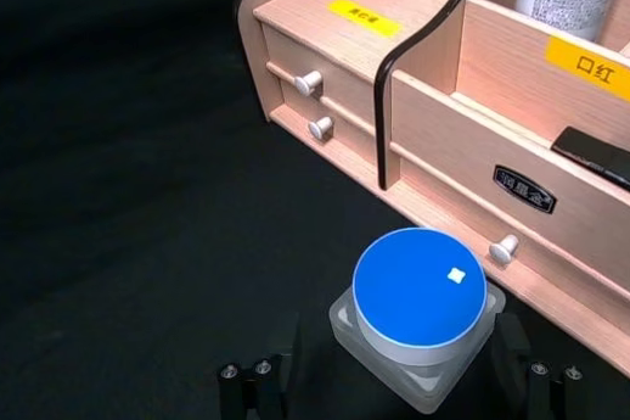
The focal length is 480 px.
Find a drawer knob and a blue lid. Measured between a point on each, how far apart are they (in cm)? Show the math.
Drawer knob: at (307, 84), depth ≈ 27.0 cm
Blue lid: at (420, 283), depth ≈ 19.2 cm
Gap in the image plane ≈ 11.0 cm
Depth gap = 27.0 - 19.2 = 7.8 cm
Distance = √(gap in the image plane² + depth gap²) = √(11.0² + 7.8²) = 13.5 cm
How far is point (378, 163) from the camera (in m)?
0.272
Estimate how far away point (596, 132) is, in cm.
23.0
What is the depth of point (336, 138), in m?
0.312
